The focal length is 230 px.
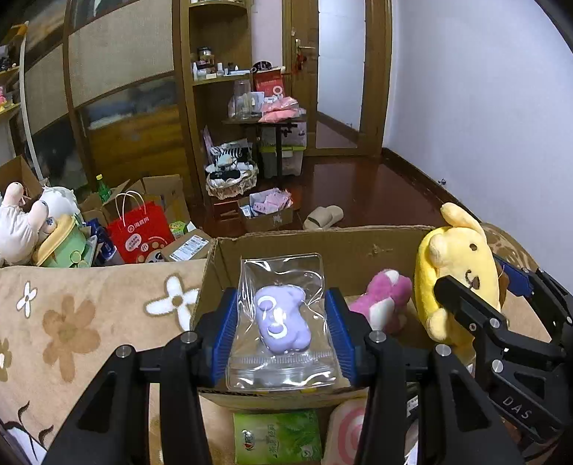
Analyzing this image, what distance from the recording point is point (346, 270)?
248mm

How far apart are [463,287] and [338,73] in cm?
188.8

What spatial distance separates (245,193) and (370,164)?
119.8 centimetres

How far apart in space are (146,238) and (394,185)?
1.583 meters

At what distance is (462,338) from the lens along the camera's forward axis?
98 millimetres

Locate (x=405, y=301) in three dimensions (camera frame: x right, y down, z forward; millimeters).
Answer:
(134, 76, 223)

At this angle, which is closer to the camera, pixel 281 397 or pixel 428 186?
pixel 281 397

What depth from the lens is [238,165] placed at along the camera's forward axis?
112.4 centimetres

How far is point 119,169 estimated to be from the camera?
1042 mm

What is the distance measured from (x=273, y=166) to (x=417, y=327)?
130.9 cm

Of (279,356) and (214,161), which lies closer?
(279,356)

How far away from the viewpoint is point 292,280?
125 millimetres

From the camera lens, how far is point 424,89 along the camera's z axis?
1.209 m

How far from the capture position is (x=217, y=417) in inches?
6.42

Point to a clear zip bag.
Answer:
(282, 321)

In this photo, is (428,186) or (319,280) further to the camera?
(428,186)

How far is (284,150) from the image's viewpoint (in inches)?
52.93

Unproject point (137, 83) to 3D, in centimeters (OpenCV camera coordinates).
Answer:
(-70.7, -71.9, 74.5)
